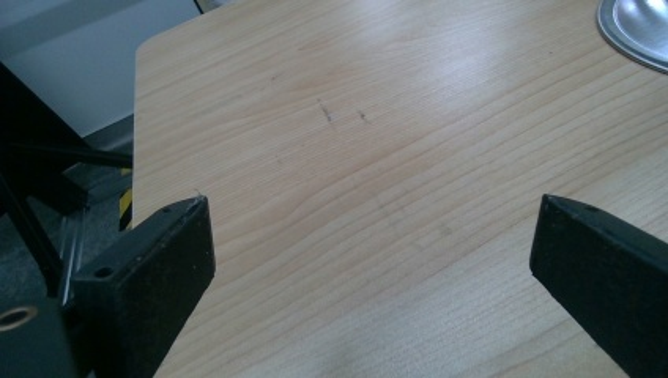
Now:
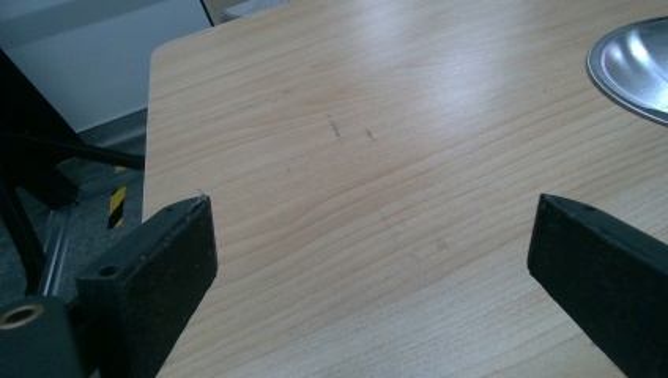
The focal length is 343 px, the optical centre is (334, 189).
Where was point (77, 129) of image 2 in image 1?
[82, 134]
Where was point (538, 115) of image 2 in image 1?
[544, 81]
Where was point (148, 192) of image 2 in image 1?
[139, 195]
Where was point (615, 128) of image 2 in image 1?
[632, 88]
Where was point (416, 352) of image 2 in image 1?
[422, 349]
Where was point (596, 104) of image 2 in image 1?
[609, 63]
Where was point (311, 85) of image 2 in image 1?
[299, 69]
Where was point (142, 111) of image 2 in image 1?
hidden
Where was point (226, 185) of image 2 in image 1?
[215, 181]
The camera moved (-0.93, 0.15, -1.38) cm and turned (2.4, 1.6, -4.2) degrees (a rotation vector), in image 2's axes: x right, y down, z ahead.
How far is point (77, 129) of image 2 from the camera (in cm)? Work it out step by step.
Match in image 1: (82, 134)
Lens distortion: small
Corrected for the turn = (82, 134) rotated by (-2.4, -1.6, 4.2) degrees = (73, 129)
Parallax in x = 73 - 77 = -4 px, too small to triangulate
Depth ~ 131.8 cm
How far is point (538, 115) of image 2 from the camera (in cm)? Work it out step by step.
Match in image 1: (544, 81)
Lens distortion: small
Corrected for the turn = (544, 81) rotated by (-2.4, -1.6, 4.2) degrees = (535, 113)
Parallax in x = 535 - 538 = -3 px, too small to triangulate
Depth ~ 22.9 cm
